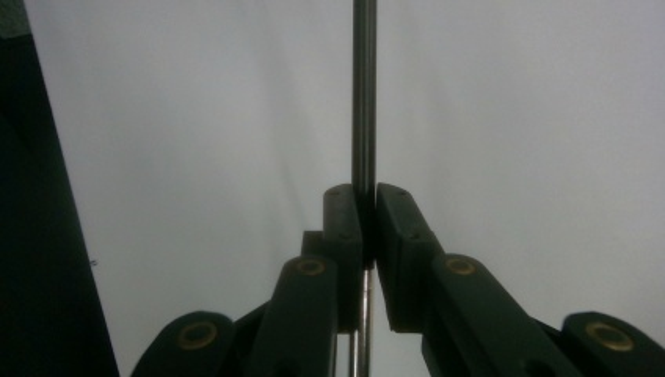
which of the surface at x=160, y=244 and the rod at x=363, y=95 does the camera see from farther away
surface at x=160, y=244
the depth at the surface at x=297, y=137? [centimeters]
19.1
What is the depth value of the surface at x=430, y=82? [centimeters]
20.1
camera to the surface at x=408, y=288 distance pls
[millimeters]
73
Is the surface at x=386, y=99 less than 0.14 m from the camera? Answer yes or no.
No.
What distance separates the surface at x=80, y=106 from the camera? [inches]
7.3
